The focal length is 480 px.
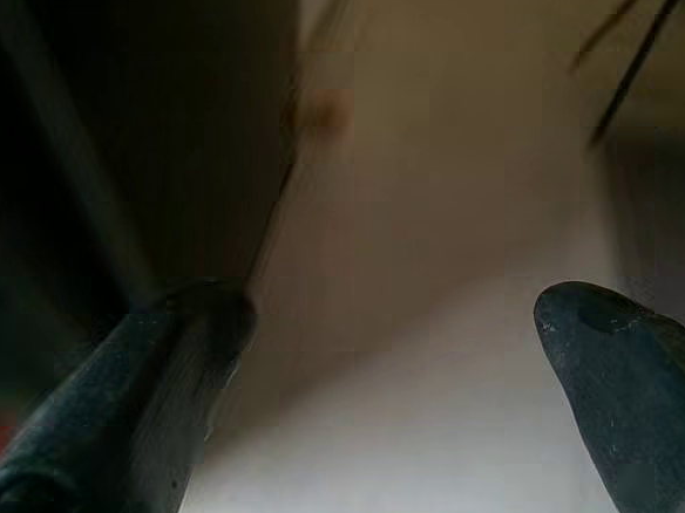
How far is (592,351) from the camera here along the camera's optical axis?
0.08m

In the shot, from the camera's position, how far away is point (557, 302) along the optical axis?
94mm

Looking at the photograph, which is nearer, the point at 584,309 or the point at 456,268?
the point at 584,309

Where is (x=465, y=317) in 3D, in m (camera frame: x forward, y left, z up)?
(0.843, -0.220, -0.110)

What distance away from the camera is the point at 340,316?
2.742 ft

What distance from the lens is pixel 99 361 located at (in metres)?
0.07

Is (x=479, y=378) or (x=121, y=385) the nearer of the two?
(x=121, y=385)

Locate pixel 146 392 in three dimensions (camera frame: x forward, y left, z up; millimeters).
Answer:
(61, 25, -18)

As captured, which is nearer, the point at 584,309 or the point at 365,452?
the point at 584,309

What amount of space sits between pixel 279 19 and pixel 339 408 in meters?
0.60

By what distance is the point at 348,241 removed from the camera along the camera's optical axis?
908mm

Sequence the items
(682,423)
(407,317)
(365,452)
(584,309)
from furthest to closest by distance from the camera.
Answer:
(407,317), (365,452), (584,309), (682,423)

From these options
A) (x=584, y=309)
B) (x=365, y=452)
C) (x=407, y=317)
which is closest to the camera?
(x=584, y=309)

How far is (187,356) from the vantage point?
72 mm

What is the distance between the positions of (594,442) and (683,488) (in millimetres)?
19

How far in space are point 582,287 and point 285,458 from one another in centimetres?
72.2

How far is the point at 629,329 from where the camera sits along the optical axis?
2.94 inches

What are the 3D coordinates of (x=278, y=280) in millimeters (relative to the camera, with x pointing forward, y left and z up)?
(858, 114, -44)

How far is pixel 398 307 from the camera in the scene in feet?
2.78

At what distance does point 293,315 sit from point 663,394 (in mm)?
784

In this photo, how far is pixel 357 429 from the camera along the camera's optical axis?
2.487ft

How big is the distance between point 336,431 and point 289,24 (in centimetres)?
63.6

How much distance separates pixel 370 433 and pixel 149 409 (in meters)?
0.75
